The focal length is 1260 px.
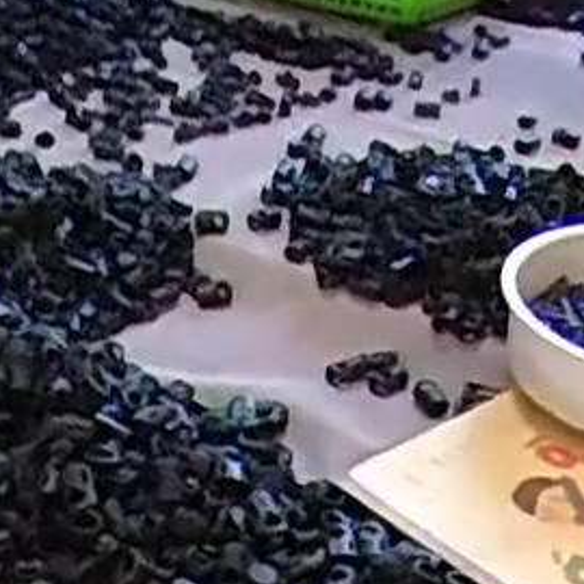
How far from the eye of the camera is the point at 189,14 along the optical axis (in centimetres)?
107.5

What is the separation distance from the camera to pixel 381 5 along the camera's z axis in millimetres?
1110

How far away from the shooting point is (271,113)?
2.972 ft

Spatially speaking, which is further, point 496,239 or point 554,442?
point 496,239

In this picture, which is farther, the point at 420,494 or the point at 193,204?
the point at 193,204

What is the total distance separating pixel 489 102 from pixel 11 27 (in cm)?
36.9

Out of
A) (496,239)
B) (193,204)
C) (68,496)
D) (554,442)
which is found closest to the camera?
(68,496)

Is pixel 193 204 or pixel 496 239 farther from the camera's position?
pixel 193 204

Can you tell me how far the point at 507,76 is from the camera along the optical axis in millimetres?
1031

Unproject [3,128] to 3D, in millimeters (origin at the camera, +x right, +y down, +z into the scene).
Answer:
(-191, -107, 843)

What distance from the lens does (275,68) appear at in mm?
985

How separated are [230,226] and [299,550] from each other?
0.292 metres

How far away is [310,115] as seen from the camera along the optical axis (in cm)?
90.4

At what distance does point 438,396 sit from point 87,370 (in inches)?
7.08

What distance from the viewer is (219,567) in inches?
18.60

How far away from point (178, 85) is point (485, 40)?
0.313 m

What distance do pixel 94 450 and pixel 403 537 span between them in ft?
0.428

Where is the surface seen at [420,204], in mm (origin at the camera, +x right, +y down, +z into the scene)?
(72, -49, 710)

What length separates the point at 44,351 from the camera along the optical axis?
55.6 cm

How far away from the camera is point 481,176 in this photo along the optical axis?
723 millimetres

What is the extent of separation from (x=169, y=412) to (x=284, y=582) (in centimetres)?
10.4

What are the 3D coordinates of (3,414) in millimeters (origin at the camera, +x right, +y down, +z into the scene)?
(-124, 53, 540)

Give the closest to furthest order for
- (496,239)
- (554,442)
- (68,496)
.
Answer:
(68,496) → (554,442) → (496,239)
